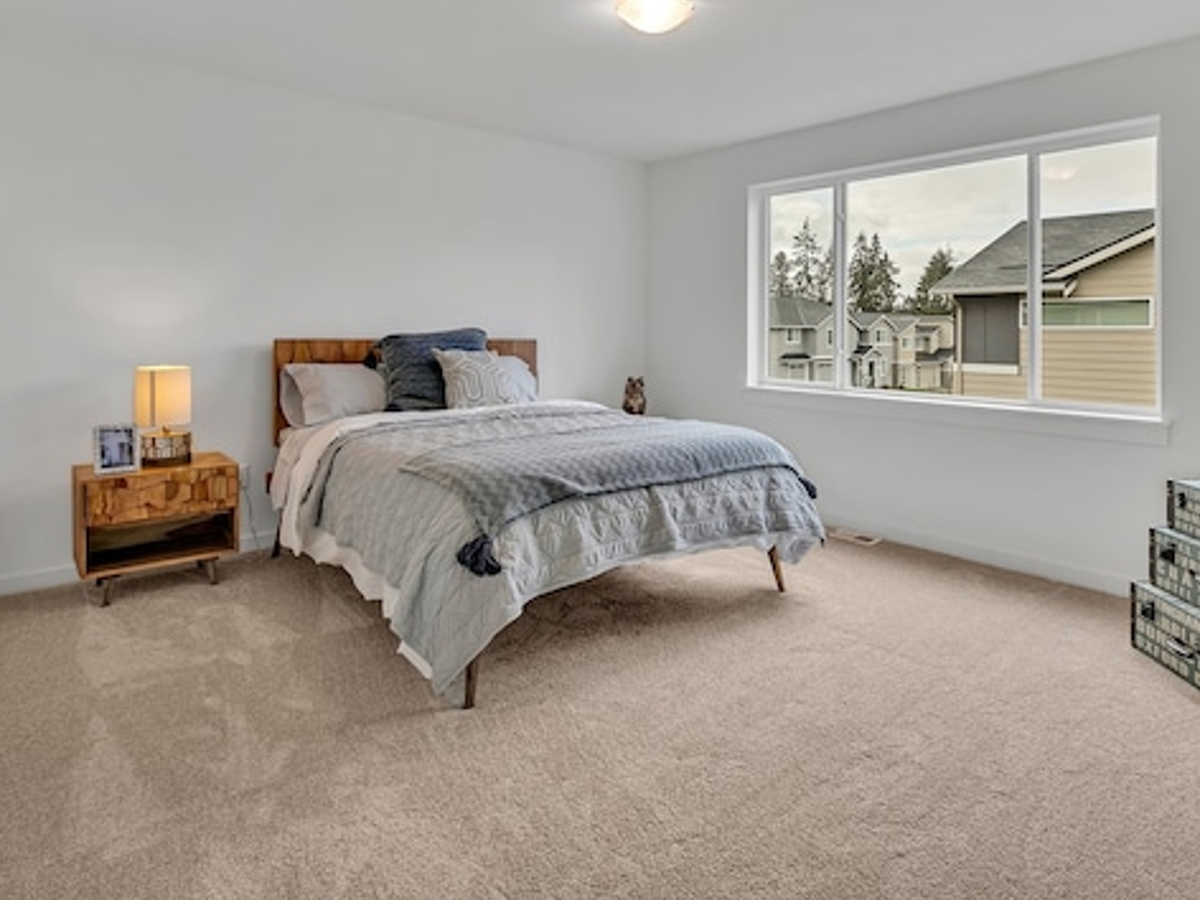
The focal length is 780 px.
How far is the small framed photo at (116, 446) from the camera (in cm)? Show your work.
Opposite edges: (116, 424), (116, 473)
Real span: about 20.8 cm
Span in the image = 473 - 424 = 49 px
Depth = focal length * real span / span in the image = 780 * 20.8 / 49 = 331.1 cm
